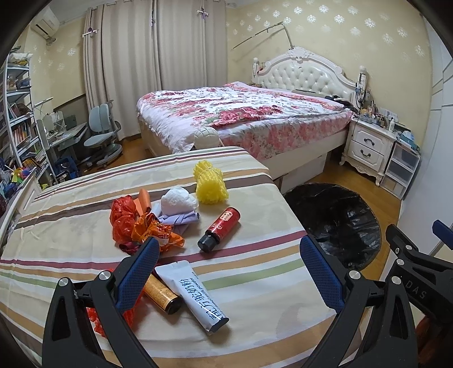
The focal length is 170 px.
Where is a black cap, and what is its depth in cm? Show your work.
Location: (206, 243)
Edge pixels: (201, 249), (213, 236)
Size in the image = √((213 − 201)² + (249 − 236)²) = 18 px
Physical size ≈ 2.2 cm
Distance from the camera = focal length × physical size ÷ size in the image = 170 × 2.2 ÷ 18 = 20.8 cm
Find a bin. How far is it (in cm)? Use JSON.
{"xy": [334, 223], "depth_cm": 43.9}
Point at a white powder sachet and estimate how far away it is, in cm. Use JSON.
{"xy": [195, 297], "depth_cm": 13.7}
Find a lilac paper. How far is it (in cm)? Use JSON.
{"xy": [181, 219], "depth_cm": 22.7}
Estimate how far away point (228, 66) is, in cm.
276.7
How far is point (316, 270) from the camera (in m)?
0.082
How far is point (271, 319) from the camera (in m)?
0.137
